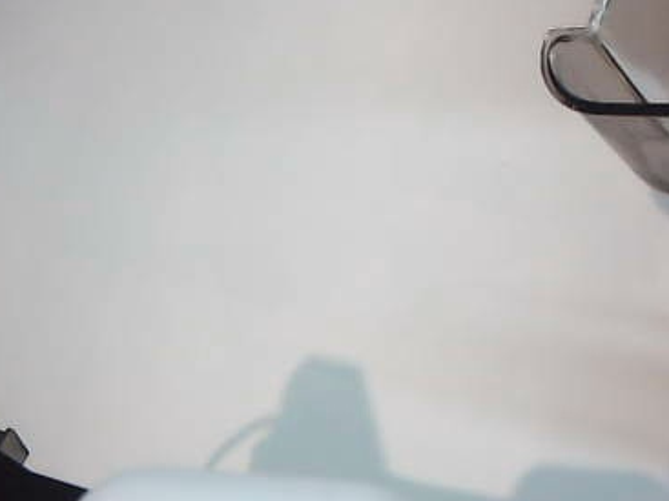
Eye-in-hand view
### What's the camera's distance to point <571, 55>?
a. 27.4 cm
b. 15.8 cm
b.

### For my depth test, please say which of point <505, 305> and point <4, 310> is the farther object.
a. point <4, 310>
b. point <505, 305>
a.

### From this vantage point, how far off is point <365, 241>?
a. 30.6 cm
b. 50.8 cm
a.

